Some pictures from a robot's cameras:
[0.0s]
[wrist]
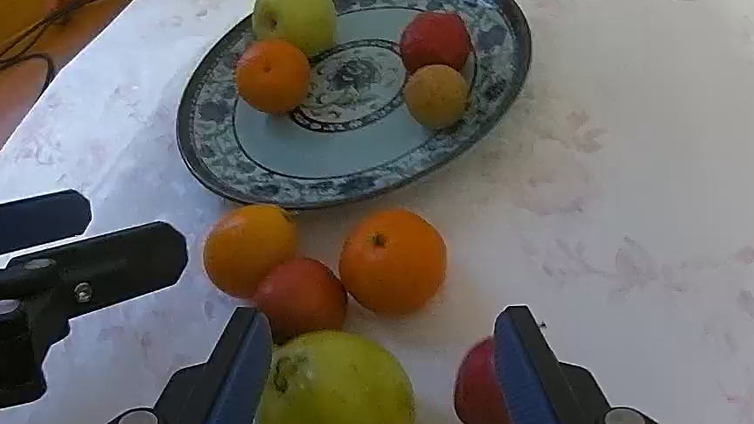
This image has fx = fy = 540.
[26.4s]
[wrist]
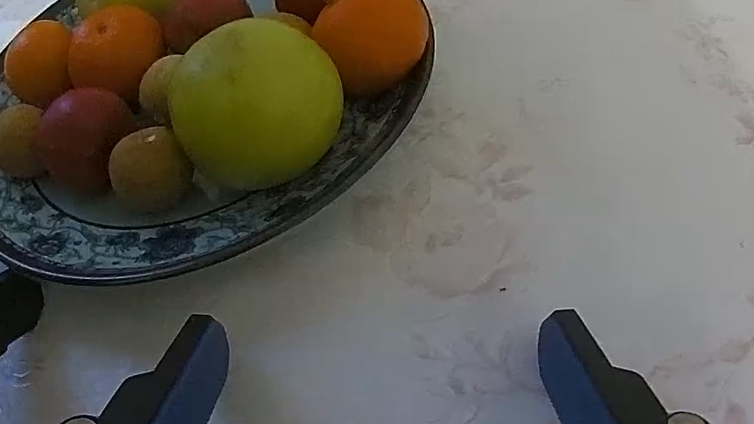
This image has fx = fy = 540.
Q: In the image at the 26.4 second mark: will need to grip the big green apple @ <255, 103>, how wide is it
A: 0.043 meters
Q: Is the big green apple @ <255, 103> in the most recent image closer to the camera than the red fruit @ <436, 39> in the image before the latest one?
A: Yes
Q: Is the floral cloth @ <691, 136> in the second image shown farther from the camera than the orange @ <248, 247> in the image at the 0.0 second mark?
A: No
